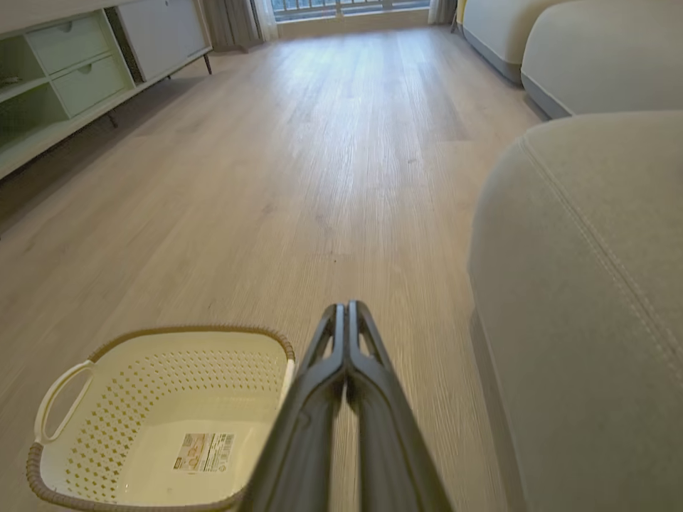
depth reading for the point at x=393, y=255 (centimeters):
82
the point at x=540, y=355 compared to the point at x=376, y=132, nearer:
point at x=540, y=355
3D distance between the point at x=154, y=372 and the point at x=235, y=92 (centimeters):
193
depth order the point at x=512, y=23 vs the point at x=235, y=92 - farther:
point at x=235, y=92
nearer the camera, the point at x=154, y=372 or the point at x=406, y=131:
point at x=154, y=372
